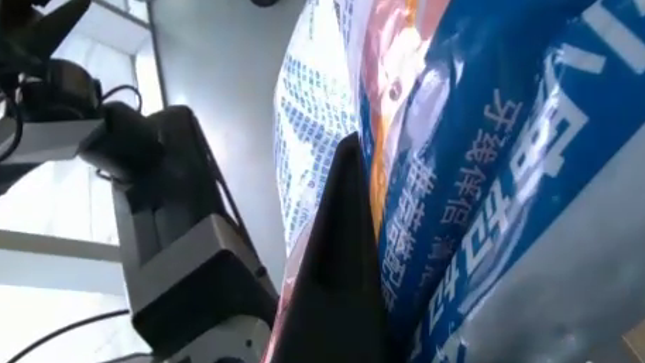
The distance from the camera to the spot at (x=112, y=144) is 55.4 cm.
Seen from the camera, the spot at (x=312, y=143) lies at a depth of 13.1 cm.
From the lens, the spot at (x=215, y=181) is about 58.1 cm away.
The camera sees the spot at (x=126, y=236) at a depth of 56.5 cm.
